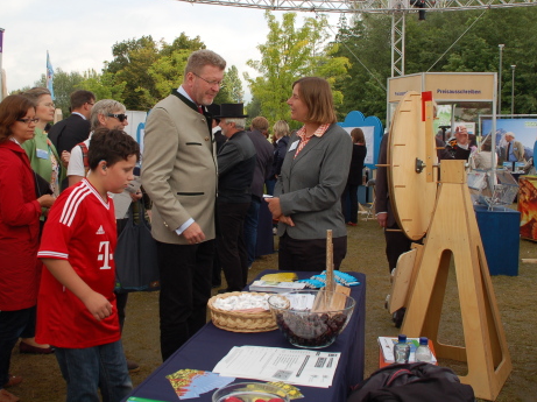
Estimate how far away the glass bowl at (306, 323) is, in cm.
159.7
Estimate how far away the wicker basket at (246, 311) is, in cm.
172.8
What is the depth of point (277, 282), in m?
2.252
